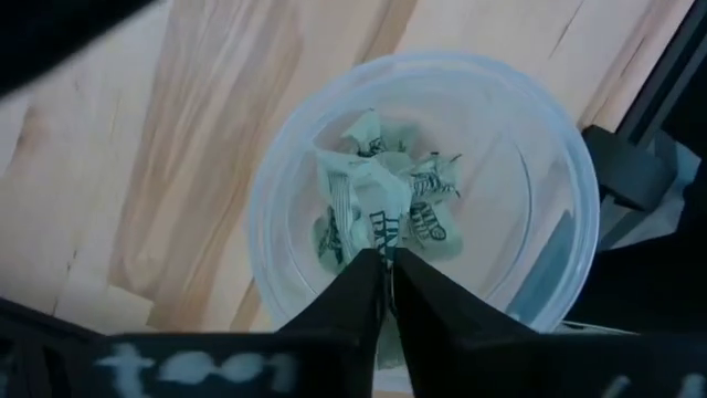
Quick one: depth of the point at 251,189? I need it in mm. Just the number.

188

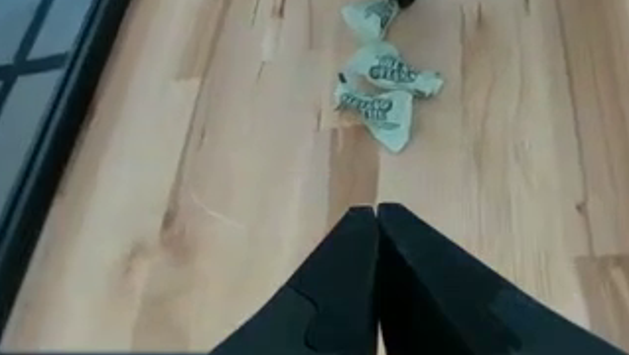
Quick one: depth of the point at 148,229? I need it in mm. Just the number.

378

